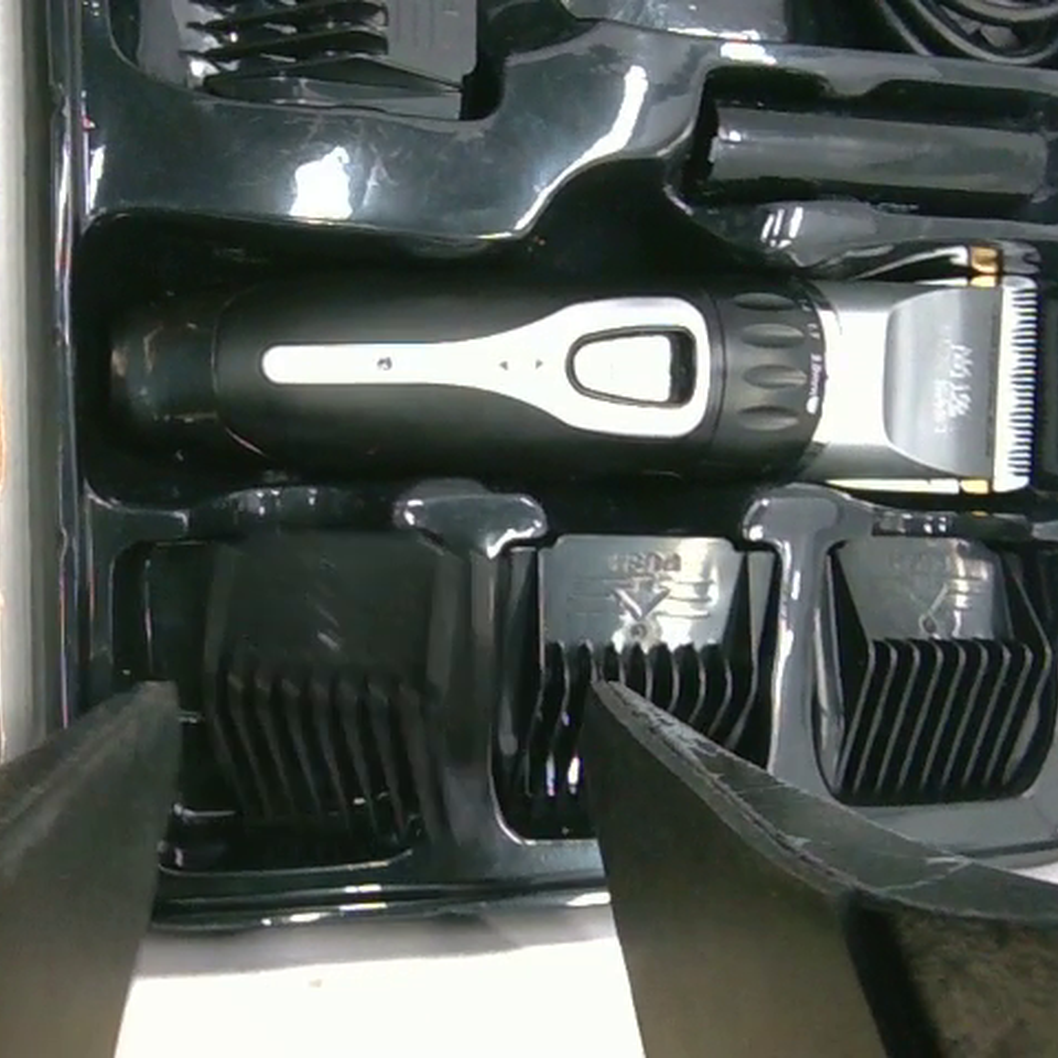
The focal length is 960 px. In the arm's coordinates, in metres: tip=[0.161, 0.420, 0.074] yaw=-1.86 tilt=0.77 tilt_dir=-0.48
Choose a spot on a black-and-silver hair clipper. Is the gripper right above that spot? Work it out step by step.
Black-and-silver hair clipper: at (849, 384)
Going straight down, the gripper lands at: (364, 693)
Gap right in the image ≈ 0.088 m
Gap up in the image ≈ 0.053 m
Image right, in the arm's axes = (cos(yaw), sin(yaw)) = (cos(-1.86), sin(-1.86)) = (-0.285, -0.958)
Image up, in the arm's axes = (-sin(yaw), cos(yaw)) = (0.958, -0.285)
Move = gap right × image right + gap up × image up = 0.088 × (-0.285, -0.958) + 0.053 × (0.958, -0.285) = (0.026, -0.099) m
New position = tip + move = (0.161, 0.420) + (0.026, -0.099) = (0.187, 0.321) m
Length of the move = √(0.026² + (-0.099)²) = 0.102 m
Lined up (within 0.02 m)? 0.102 ≥ 0.02, so no
